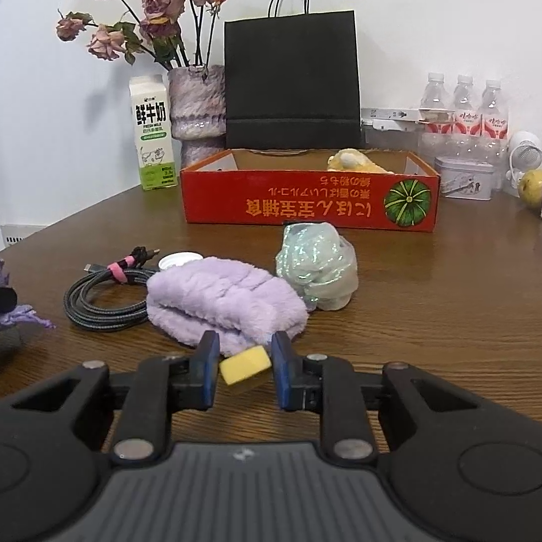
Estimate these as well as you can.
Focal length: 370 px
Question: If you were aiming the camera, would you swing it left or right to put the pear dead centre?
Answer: Right.

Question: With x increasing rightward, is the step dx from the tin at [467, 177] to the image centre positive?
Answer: No.

